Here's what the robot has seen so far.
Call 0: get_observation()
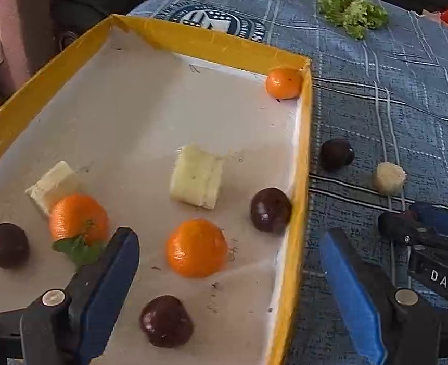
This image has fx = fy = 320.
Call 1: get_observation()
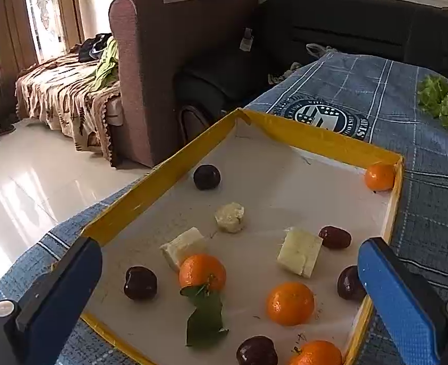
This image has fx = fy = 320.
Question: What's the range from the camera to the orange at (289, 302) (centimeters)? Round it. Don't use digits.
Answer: Twenty-two centimetres.

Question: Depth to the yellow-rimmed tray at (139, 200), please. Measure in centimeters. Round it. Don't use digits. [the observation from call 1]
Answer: Thirty-one centimetres.

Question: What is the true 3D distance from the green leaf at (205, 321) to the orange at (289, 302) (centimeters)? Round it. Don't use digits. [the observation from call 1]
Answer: Six centimetres.

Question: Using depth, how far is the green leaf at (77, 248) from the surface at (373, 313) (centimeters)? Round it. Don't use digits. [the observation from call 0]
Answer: Fifteen centimetres.

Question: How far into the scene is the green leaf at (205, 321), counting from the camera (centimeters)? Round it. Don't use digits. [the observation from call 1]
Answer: Twenty-two centimetres.

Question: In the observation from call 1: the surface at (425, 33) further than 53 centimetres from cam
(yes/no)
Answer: Yes.

